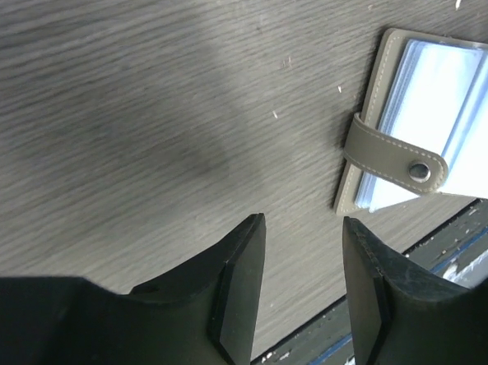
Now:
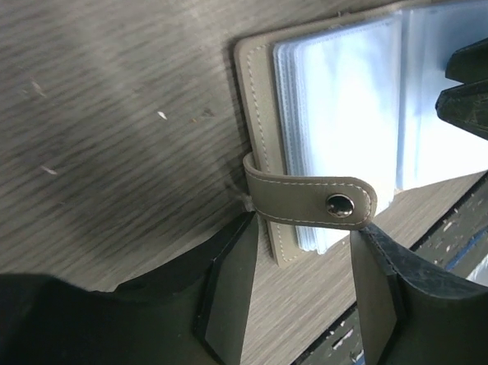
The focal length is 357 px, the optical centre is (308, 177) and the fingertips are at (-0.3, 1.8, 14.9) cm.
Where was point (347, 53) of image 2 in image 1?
[447, 62]
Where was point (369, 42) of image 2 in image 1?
[461, 61]
